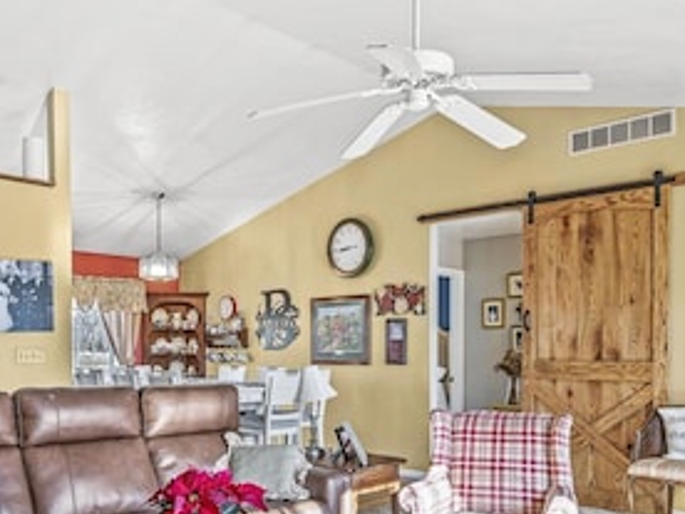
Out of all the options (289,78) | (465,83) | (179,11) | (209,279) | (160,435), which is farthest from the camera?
(209,279)

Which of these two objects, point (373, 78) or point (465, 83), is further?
point (373, 78)

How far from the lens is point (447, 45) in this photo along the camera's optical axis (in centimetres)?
444

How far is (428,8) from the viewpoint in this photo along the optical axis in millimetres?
3955

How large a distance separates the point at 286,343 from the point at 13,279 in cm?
351

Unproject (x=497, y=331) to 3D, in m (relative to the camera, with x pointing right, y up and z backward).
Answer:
(1.85, -0.92, -8.82)

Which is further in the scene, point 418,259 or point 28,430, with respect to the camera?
point 418,259

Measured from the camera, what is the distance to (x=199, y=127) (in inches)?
254

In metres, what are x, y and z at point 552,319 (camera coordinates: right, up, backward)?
(1.69, -0.53, -6.00)

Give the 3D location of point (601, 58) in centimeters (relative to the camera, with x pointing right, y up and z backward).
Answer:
(146, 109, -441)

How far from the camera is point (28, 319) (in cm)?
514

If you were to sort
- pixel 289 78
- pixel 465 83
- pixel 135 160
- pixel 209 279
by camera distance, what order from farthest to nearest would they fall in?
1. pixel 209 279
2. pixel 135 160
3. pixel 289 78
4. pixel 465 83

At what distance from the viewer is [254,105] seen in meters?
6.19

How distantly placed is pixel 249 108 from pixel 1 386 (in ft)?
9.65

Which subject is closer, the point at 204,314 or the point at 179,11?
the point at 179,11

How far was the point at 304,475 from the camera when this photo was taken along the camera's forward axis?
145 inches

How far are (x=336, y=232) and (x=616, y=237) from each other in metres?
2.92

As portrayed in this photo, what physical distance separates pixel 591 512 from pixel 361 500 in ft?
6.98

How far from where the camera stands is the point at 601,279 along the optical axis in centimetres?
578

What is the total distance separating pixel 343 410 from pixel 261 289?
1788 millimetres

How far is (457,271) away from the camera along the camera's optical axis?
28.1ft

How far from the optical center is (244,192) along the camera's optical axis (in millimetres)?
7969

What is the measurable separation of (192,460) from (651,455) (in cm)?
327
